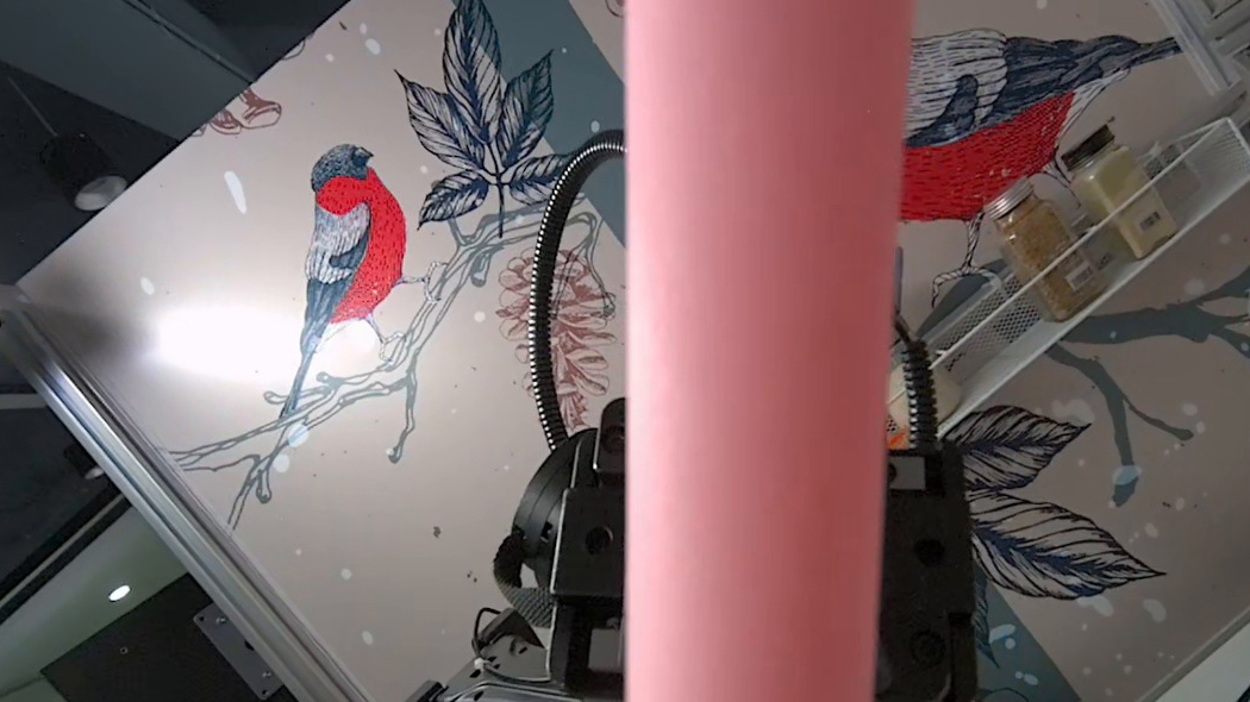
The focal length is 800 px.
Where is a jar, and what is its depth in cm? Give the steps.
Pixel: (1112, 186)
Opposite edges: (1080, 143), (1158, 245)
Span in the image = sqrt((1158 - 1080)^2 + (245 - 143)^2) = 128 px
Actual span ≈ 10.4 cm
Distance from the camera = focal length * actual span / span in the image = 800 * 10.4 / 128 = 65.0 cm
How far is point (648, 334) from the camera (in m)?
0.064
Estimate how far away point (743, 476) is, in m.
0.063
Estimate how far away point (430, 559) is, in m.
0.785
